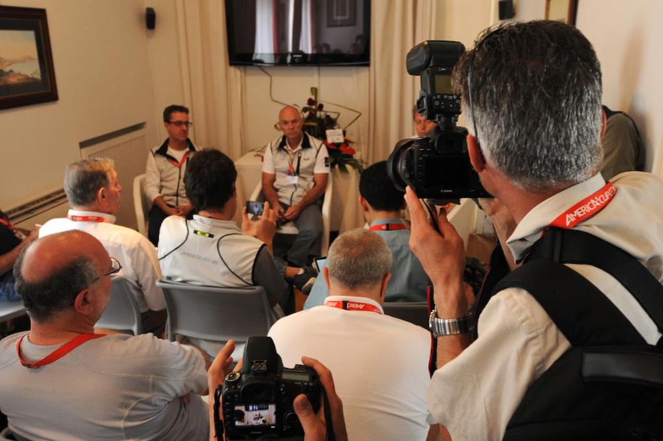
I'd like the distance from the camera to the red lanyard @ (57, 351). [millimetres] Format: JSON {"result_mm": 1591}
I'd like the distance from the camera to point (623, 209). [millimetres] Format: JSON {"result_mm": 1177}
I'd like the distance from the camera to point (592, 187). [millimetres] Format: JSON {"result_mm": 1184}
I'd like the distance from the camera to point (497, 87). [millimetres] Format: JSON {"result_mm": 1178}
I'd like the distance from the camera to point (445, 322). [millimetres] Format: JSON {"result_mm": 1349}
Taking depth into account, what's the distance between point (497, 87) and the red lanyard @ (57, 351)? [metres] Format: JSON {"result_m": 1.050}
